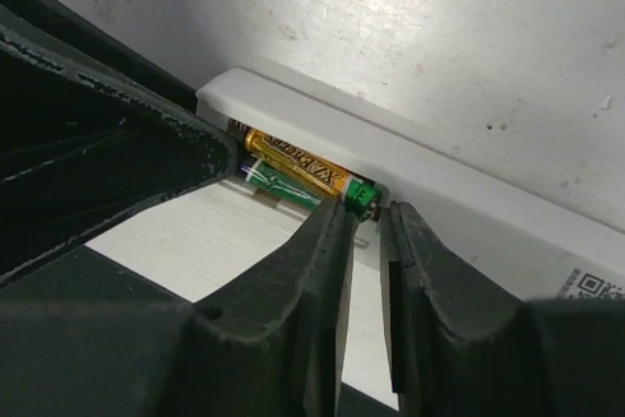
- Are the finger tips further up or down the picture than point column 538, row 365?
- Up
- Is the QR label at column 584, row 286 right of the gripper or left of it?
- Right
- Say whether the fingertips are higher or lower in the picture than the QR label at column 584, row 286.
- Higher
